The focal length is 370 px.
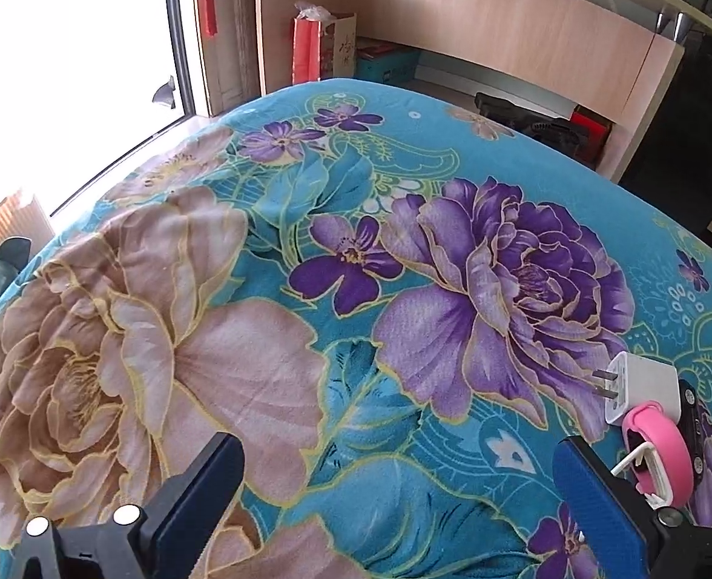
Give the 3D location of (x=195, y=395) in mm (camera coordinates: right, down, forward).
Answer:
(-83, 52, 172)

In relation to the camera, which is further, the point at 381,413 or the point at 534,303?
the point at 534,303

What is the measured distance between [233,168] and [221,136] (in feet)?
0.229

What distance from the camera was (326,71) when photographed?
113.5 centimetres

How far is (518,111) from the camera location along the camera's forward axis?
105.8 centimetres

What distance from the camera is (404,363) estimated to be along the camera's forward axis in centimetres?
18.9

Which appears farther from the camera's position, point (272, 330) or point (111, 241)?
point (111, 241)

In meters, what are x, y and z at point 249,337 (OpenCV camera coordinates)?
(-0.058, 0.025, 0.195)

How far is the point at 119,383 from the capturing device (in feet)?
0.567

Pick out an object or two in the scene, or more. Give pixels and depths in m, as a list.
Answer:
- adapter (640,388): 0.154 m

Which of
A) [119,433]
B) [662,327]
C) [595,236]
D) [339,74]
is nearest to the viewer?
[119,433]

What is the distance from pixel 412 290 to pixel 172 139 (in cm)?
142.1

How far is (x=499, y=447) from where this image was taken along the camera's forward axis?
159 mm

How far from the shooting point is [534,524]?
13.4 centimetres

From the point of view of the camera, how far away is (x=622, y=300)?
220mm

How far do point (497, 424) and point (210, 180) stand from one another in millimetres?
257

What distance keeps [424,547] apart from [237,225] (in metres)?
0.210

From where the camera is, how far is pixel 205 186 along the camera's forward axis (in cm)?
25.8
